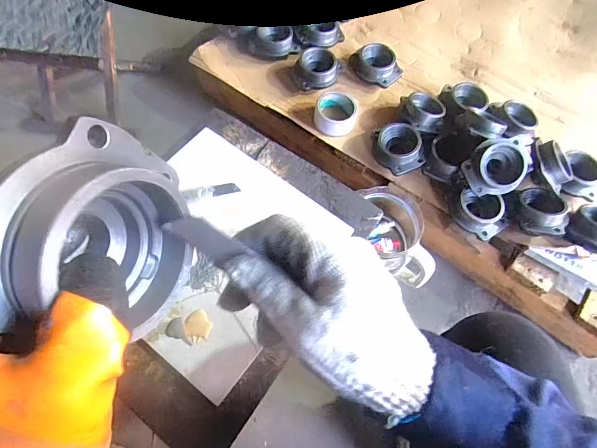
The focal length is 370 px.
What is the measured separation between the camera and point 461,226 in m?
0.774

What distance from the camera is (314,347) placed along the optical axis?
186 millimetres

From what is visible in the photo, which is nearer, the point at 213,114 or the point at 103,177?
the point at 103,177

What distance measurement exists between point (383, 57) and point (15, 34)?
0.813m

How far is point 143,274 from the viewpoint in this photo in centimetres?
21.1

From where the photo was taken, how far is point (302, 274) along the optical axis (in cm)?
19.9

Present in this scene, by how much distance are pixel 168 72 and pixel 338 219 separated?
802 millimetres

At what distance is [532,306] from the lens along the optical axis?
2.714 ft

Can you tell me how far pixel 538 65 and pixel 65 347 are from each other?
50.25 inches

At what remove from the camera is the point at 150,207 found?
0.206 metres

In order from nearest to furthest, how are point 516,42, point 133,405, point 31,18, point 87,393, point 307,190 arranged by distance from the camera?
point 87,393, point 133,405, point 307,190, point 31,18, point 516,42

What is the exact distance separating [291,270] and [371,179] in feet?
2.267

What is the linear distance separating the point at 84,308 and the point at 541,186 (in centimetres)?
87.2

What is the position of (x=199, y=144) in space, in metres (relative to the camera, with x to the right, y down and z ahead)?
(-0.166, -0.132, 0.626)

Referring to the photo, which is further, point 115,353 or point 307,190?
point 307,190

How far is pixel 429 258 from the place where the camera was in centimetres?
72.2

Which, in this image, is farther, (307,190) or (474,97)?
(474,97)

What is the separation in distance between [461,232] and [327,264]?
0.694 metres

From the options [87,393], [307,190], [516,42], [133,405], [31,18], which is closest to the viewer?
[87,393]

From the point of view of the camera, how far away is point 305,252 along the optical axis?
19.7 cm

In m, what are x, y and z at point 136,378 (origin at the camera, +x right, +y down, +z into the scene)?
(-0.208, 0.199, 0.482)

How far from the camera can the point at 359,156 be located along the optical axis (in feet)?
2.775

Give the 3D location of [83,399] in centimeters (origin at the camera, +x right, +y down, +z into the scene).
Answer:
(-7.9, 6.5, 13.8)
